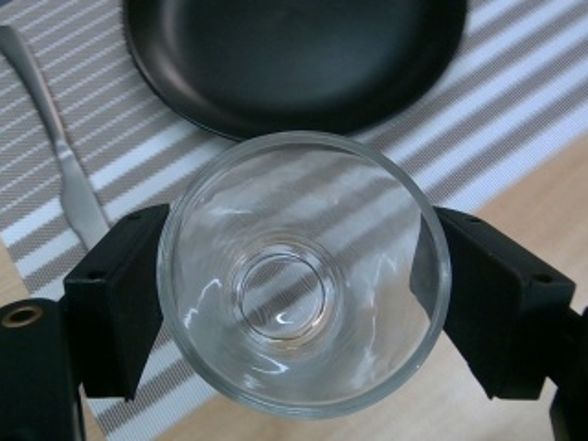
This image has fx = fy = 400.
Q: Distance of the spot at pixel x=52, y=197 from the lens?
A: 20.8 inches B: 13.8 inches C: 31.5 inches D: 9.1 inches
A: D
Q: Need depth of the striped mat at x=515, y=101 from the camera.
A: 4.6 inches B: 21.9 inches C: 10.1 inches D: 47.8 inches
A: C
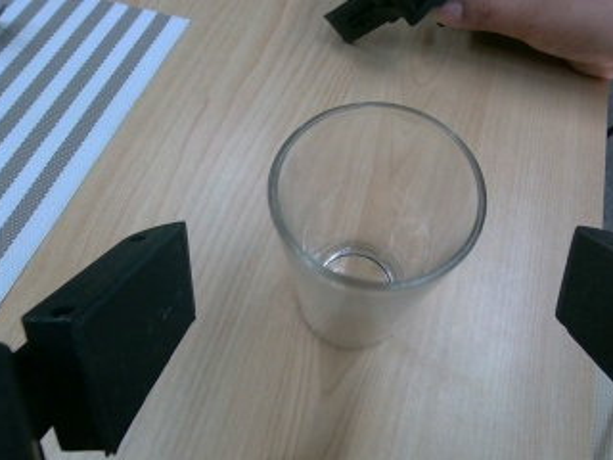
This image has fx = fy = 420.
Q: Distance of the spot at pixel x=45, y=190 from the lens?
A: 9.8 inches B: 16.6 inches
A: A
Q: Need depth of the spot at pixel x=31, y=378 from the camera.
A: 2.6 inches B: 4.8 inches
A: A
